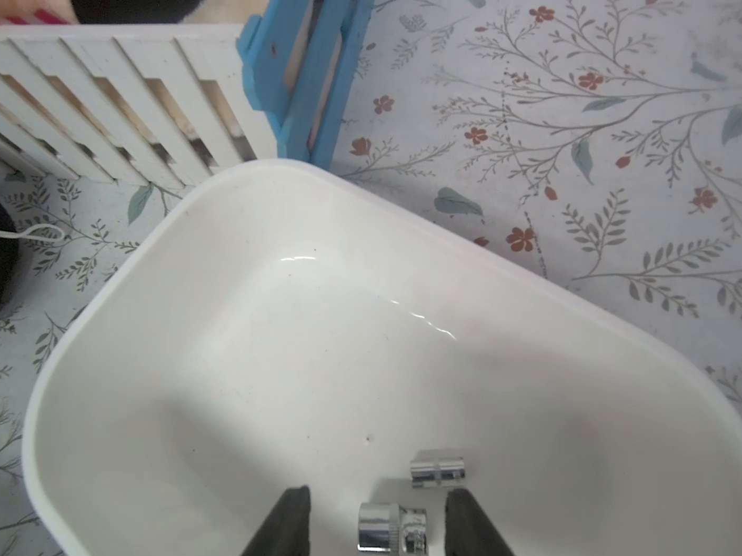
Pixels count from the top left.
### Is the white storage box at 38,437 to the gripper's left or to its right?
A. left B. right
A.

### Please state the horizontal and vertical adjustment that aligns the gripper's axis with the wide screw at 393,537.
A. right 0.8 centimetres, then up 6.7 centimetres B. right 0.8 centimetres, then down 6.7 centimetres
B.

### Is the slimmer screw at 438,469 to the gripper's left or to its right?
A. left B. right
B.

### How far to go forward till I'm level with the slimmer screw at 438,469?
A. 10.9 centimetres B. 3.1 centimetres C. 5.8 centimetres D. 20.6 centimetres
C.

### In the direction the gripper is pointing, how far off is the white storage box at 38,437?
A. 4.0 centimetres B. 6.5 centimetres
A.

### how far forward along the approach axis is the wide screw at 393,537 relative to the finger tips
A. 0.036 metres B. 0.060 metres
A.

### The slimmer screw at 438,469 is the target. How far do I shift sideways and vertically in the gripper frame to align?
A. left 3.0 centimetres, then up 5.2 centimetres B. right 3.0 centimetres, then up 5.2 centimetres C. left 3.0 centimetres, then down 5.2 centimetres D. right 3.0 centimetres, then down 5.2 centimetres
D.

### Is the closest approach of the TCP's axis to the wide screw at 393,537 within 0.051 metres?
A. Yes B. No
B.

